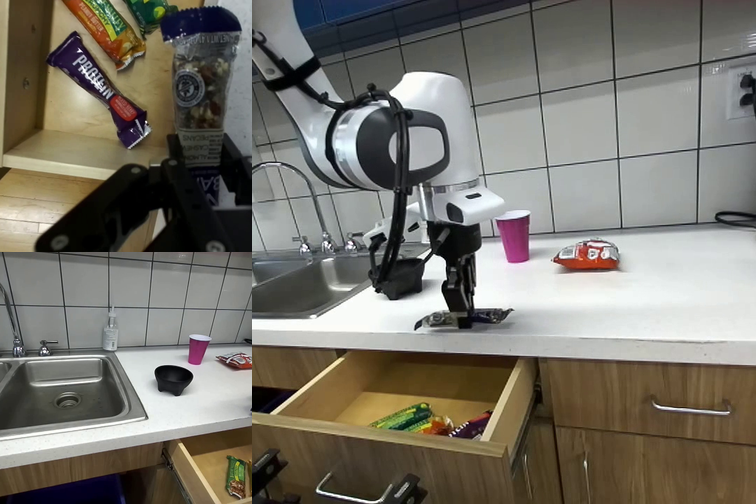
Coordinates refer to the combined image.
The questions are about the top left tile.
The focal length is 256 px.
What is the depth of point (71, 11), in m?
0.288
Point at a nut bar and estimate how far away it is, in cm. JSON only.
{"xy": [201, 87], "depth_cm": 13.0}
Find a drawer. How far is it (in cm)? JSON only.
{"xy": [71, 112], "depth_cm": 33.2}
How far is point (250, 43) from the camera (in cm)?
17.5
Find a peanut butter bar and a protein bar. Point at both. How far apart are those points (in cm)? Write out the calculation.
Peanut butter bar: at (107, 29), depth ≈ 28.6 cm
Protein bar: at (98, 86), depth ≈ 29.7 cm
Offset across the image ≈ 6.3 cm
Depth offset = 29.7 − 28.6 = 1.1 cm
Straight-line distance = √(offset across the image² + depth offset²) = √(6.3² + 1.1²) = 6.4 cm
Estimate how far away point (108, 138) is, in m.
0.346
